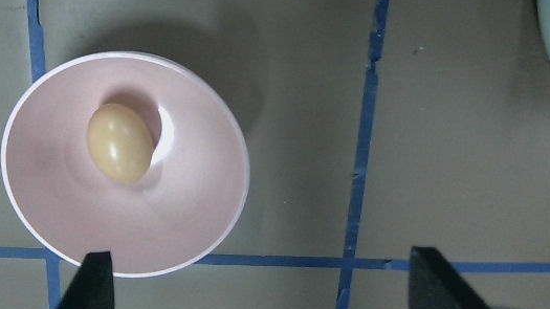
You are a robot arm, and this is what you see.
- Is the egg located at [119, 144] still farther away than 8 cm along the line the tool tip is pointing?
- Yes
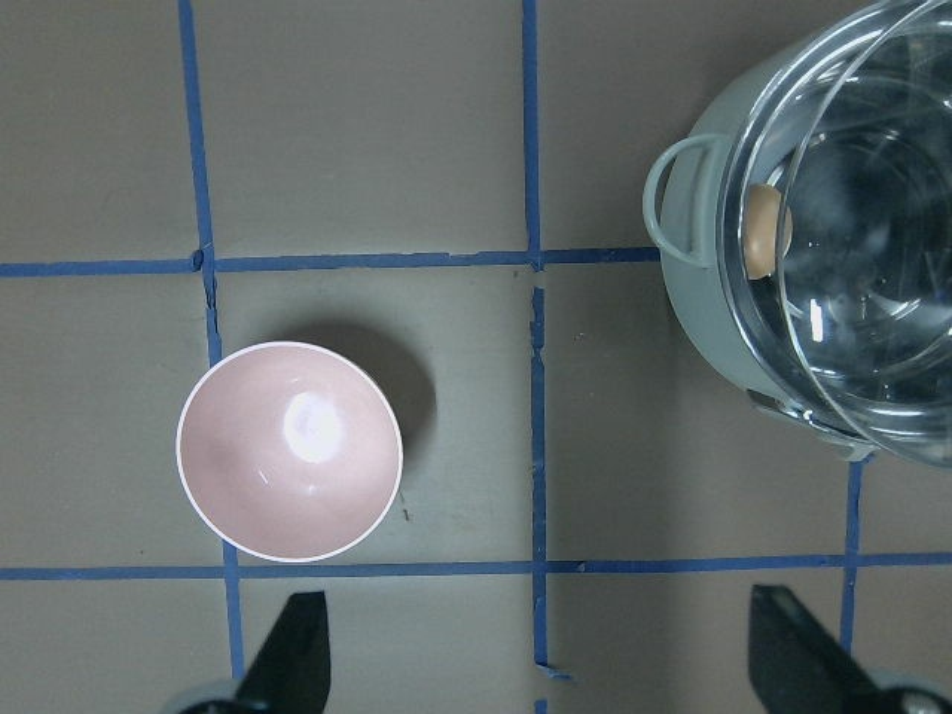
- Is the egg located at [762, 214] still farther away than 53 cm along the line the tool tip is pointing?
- No
